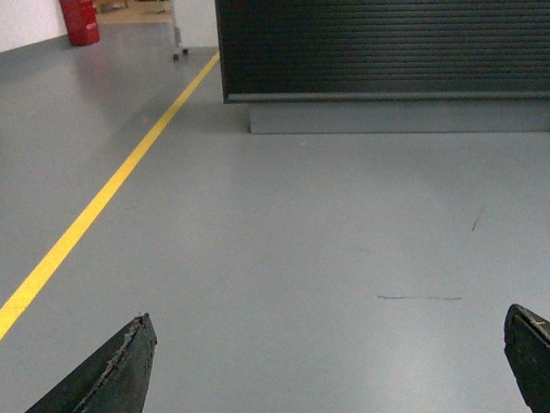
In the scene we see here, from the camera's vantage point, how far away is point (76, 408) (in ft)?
0.23

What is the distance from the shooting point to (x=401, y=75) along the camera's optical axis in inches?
63.09

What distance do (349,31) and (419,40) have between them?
252 millimetres

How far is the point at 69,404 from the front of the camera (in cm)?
7.2

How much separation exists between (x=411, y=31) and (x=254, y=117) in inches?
25.85

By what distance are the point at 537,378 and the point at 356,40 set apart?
161.7 centimetres

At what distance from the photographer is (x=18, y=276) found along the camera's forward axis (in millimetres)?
1068

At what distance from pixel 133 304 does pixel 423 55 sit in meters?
1.29

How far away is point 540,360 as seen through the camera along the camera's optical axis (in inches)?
3.26

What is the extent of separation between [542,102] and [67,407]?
6.608ft

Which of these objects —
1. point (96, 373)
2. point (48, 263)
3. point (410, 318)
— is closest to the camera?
point (96, 373)

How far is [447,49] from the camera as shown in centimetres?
155.6

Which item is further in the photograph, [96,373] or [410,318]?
[410,318]

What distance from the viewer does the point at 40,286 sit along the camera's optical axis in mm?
1035

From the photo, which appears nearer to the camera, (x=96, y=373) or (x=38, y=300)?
(x=96, y=373)

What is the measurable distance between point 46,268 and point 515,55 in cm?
167.0

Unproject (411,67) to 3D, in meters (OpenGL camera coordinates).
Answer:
(0.500, 0.506, -1.590)

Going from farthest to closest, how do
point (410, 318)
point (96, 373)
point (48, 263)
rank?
1. point (48, 263)
2. point (410, 318)
3. point (96, 373)

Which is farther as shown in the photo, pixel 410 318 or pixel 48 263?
pixel 48 263

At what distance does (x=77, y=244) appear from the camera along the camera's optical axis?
1.18 meters

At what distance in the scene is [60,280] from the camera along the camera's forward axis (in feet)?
3.46

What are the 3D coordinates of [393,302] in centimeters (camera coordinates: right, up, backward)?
(26.1, -21.2, -94.3)

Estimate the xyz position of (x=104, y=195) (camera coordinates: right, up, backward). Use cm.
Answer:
(-54.6, 3.4, -141.9)
